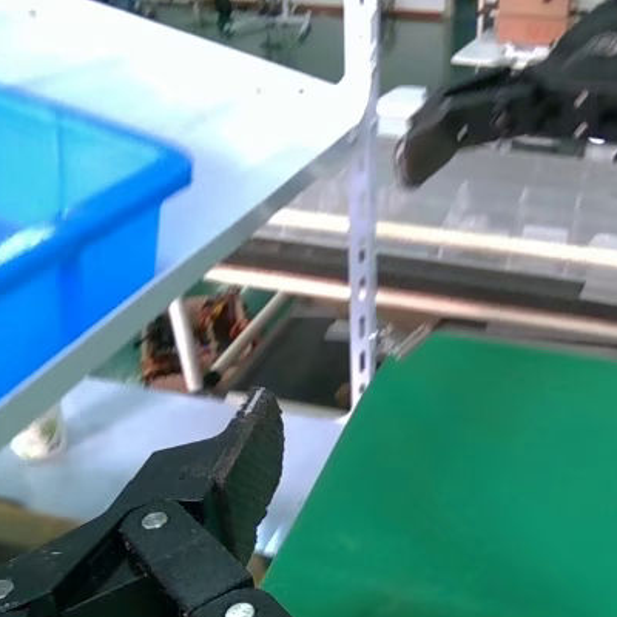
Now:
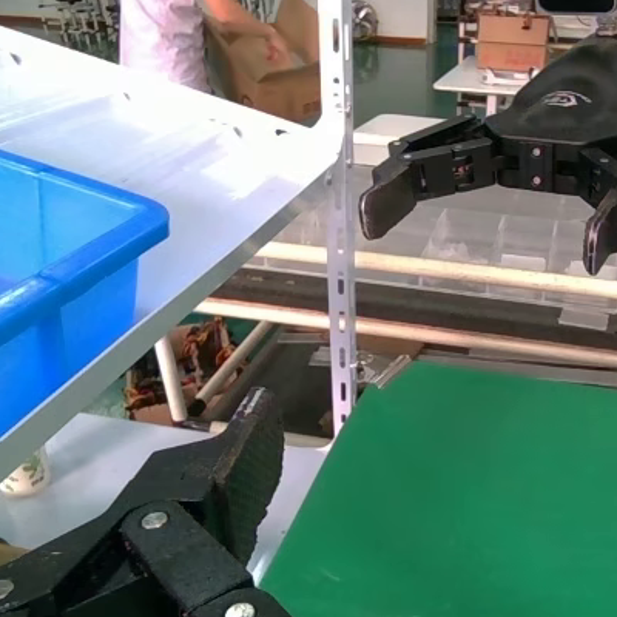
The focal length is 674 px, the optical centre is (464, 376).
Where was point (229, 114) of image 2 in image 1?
[251, 71]
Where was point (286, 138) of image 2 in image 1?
[308, 96]
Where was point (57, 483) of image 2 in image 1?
[74, 448]
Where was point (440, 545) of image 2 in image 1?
[460, 517]
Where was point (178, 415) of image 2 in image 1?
[193, 386]
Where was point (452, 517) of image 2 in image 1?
[473, 489]
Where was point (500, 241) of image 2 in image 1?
[522, 213]
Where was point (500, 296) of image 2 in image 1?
[521, 269]
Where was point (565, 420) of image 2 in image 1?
[588, 394]
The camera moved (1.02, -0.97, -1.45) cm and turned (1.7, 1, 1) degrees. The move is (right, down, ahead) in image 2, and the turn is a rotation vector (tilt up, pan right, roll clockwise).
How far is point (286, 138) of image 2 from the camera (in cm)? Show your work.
Same point in image 1: (308, 96)
Lens distortion: small
Corrected for the turn = (308, 96) rotated by (-1.7, -1, -1) degrees = (293, 121)
Disparity in y = 121 - 138 = -17 px
Pixels from centre = 121 - 376 = -255 px
Depth = (focal length × move down - pixels from centre × move ahead) / disparity = (674 × (-0.97) - (-255) × (-1.45)) / (-17) = (-653.78 - 369.75) / (-17) = -1023.53 / (-17) = 60.2 cm
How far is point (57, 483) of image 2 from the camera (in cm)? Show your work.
Same point in image 1: (74, 448)
Lens distortion: small
Corrected for the turn = (74, 448) rotated by (-1.7, -1, -1) degrees = (58, 476)
Disparity in y = 476 - 483 = -7 px, too small to triangulate
Estimated depth ≈ 77.1 cm
